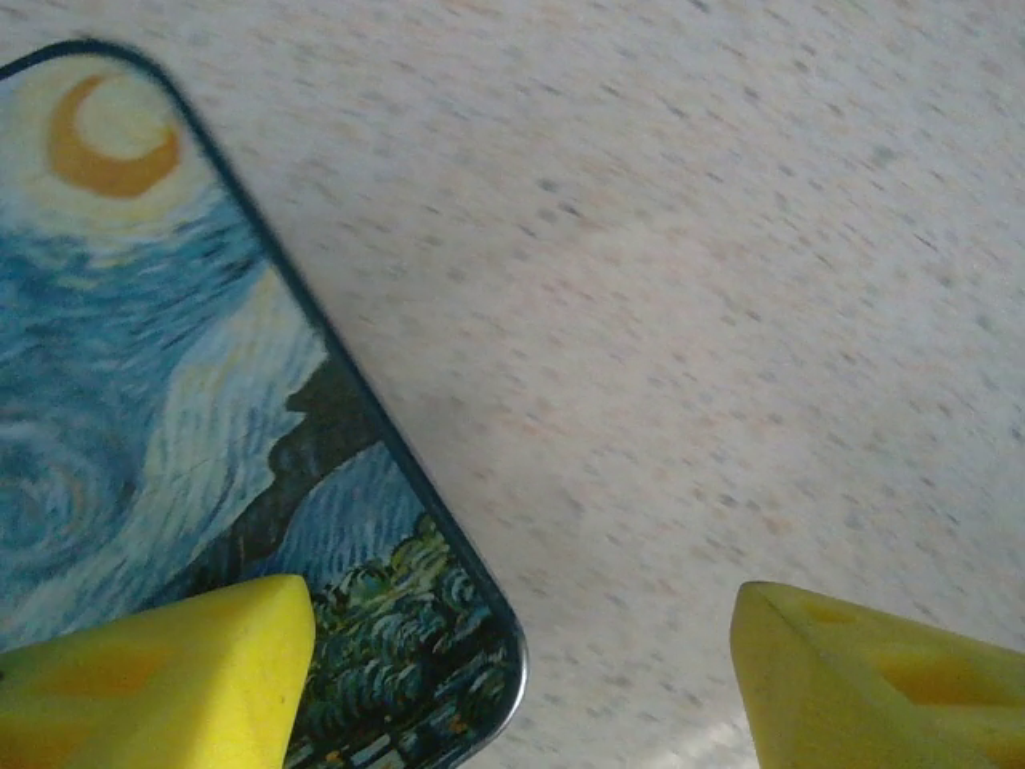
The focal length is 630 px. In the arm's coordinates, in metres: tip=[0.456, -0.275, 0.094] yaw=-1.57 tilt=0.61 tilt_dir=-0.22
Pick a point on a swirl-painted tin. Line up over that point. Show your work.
Swirl-painted tin: pixel (176, 369)
Spot straight below the gripper: (478, 541)
Gap right in the picture ≈ -0.080 m
Gap up in the picture ≈ 0.045 m
Picture right, in the arm's axes = (cos(yaw), sin(yaw)) = (cos(-1.57), sin(-1.57)) = (0.001, -1.000)
Picture up, in the arm's axes = (-sin(yaw), cos(yaw)) = (1.000, 0.001)
Move = gap right × picture right + gap up × picture up = -0.080 × (0.001, -1.000) + 0.045 × (1.000, 0.001) = (0.045, 0.080) m
New position = tip + move = (0.456, -0.275) + (0.045, 0.080) = (0.501, -0.195) m
Distance to move = √(0.045² + 0.080²) = 0.092 m
Already lined up (within 0.02 m)? 0.092 ≥ 0.02, so no
